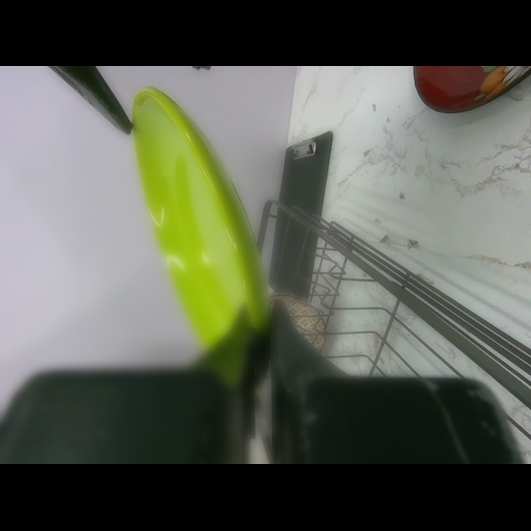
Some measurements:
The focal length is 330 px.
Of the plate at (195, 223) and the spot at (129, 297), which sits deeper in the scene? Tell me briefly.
The spot at (129, 297) is deeper.

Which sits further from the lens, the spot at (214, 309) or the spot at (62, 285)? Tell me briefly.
Looks like the spot at (62, 285).

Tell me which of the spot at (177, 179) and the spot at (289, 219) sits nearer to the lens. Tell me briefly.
The spot at (177, 179), by the look of it.

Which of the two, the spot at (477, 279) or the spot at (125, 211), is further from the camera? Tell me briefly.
The spot at (125, 211) lies farther out.

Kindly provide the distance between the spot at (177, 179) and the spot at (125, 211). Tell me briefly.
Roughly 51.0 cm in a straight line.

